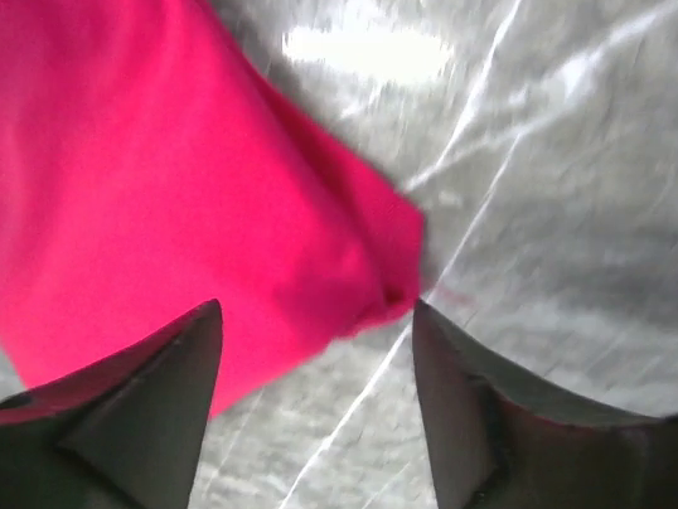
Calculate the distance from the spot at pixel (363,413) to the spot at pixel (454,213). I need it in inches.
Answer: 4.0 in
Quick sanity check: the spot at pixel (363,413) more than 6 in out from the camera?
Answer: yes
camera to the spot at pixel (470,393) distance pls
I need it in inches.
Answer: 3.4 in
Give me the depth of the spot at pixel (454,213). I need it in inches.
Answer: 7.2 in
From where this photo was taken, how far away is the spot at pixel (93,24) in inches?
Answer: 7.2 in
